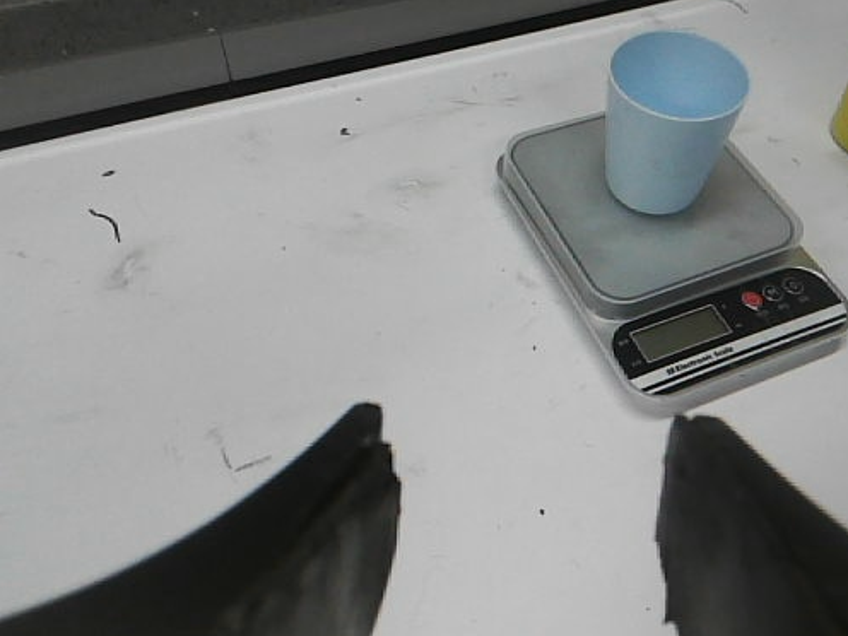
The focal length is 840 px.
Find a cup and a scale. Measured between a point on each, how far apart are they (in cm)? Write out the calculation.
Cup: at (679, 86), depth ~ 47.4 cm
Scale: at (703, 300), depth ~ 47.0 cm
Difference in the image plane ~ 12.1 cm
Depth difference = 47.4 - 47.0 = 0.4 cm
Distance = sqrt(difference in the image plane**2 + depth difference**2) = sqrt(12.1**2 + 0.4**2) = 12.1 cm
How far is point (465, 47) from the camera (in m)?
0.656
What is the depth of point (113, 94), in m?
0.551
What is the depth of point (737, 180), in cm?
51.5
